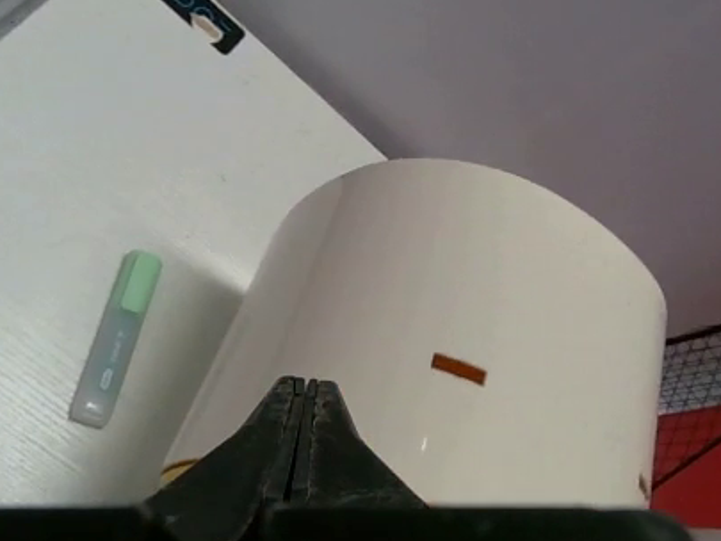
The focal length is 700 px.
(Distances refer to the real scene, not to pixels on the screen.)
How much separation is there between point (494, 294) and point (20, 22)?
15.63 inches

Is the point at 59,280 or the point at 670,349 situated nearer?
the point at 59,280

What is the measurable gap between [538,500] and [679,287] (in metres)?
0.407

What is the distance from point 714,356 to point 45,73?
566 millimetres

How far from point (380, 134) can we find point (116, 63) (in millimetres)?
229

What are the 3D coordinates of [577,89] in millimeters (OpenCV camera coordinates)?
(155, -128, 513)

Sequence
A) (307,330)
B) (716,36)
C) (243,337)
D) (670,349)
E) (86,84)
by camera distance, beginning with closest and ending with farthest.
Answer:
(307,330) → (243,337) → (716,36) → (86,84) → (670,349)

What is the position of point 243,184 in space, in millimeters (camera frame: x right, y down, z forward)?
(-90, -65, 535)

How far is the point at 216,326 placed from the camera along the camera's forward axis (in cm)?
48.6

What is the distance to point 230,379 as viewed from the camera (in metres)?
0.316

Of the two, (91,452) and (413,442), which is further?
(91,452)

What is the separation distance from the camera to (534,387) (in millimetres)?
282

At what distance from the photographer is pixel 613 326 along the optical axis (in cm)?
32.0

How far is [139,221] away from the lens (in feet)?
1.576

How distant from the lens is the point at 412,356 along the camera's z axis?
27.6 centimetres

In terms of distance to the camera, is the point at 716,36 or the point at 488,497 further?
the point at 716,36

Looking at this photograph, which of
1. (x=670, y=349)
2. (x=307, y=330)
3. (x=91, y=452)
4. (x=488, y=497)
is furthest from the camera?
(x=670, y=349)

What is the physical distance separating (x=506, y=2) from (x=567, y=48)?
0.052 meters

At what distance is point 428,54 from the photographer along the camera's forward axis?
0.544m

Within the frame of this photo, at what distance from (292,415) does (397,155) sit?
21.11 inches

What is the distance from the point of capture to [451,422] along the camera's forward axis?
26.2 centimetres

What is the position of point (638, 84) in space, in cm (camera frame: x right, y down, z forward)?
(18.9, -12.6, 49.1)

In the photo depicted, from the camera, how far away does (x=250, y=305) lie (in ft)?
1.180
